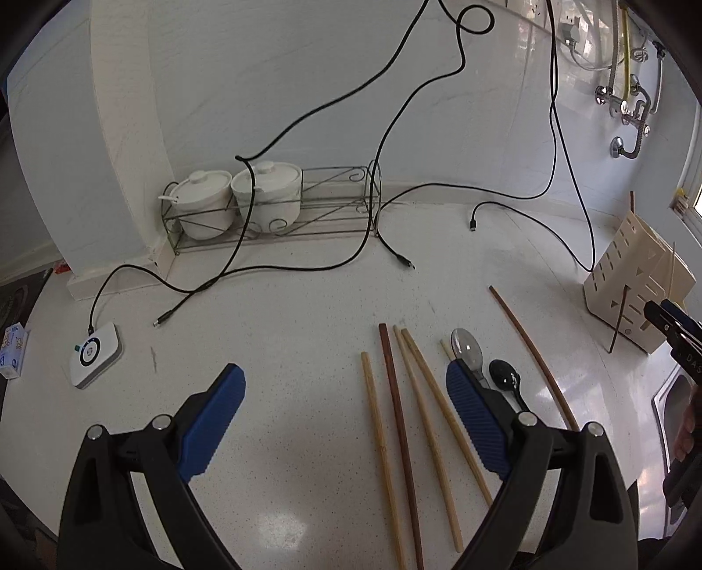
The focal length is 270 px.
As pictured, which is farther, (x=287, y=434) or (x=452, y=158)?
(x=452, y=158)

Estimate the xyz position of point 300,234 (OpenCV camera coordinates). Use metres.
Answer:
(-0.066, -0.084, 0.366)

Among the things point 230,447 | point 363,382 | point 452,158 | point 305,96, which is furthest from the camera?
point 452,158

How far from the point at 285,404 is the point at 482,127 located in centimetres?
49.6

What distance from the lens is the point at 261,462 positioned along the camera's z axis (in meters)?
0.19

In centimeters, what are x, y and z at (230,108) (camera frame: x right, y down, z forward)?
(-17.0, -27.0, 29.5)

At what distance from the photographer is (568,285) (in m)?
0.34

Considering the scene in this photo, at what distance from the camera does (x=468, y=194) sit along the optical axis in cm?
45.2

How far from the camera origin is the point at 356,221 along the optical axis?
15.95 inches

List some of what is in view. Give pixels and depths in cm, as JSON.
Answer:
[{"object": "metal spoon", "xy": [466, 344], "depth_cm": 25.8}, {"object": "black spoon", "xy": [505, 373], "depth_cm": 24.1}, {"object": "dark chopstick", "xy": [531, 351], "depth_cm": 26.3}]

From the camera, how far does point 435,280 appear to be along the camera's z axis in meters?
0.33

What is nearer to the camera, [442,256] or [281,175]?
[281,175]

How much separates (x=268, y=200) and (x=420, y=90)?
0.916 feet

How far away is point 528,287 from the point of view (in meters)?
0.33

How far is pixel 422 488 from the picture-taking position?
0.581ft

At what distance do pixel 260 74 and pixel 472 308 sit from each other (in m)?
0.42

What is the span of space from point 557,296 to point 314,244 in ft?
1.24

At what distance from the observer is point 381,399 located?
0.23 metres
